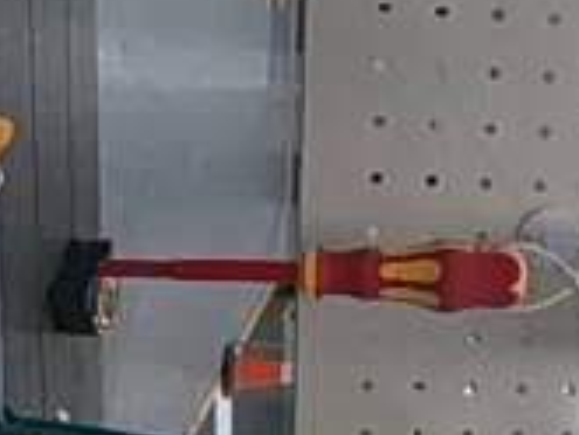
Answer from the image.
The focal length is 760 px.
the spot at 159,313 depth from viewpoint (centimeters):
147.7
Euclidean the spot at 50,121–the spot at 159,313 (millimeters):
732
